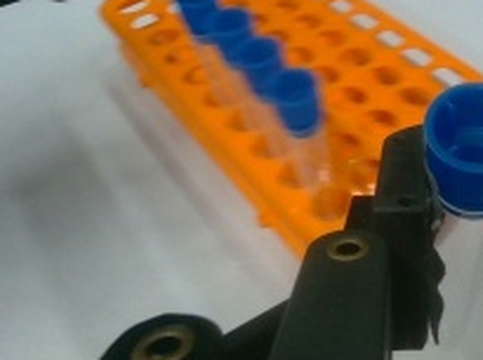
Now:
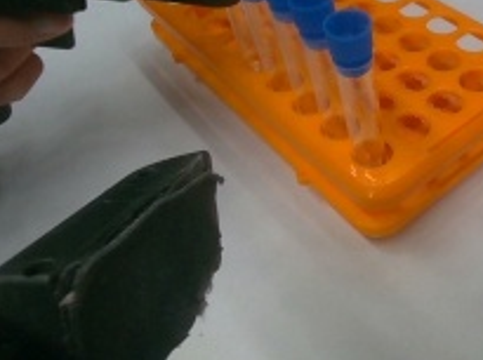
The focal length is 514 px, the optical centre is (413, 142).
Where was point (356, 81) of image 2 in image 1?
[304, 141]
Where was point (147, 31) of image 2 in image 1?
[113, 51]
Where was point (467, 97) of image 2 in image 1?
hidden
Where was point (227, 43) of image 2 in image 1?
[189, 75]
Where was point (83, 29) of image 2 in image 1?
[51, 46]
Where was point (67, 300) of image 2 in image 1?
on the gripper
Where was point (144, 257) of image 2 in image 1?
on the gripper
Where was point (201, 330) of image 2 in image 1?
out of view
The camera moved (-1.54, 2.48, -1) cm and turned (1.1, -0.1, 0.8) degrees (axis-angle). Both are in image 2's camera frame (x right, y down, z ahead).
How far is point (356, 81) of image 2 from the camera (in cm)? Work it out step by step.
Same point in image 1: (304, 141)
Lens distortion: small
Corrected for the turn = (304, 141) rotated by (-1.1, 0.1, -0.8) degrees = (305, 152)
Shift in y = 152 − 81 = 71 px
Pixels from centre = 152 − 142 = 10 px
Depth = (focal length × move down − pixels from centre × move ahead) / shift = (514 × 2.48 − 10 × (-1)) / 71 = (1274.72 − (-10)) / 71 = 1284.72 / 71 = 18.1 cm
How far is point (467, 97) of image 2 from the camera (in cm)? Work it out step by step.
Same point in image 1: hidden, so can't triangulate
Depth by eye ≈ 24.2 cm
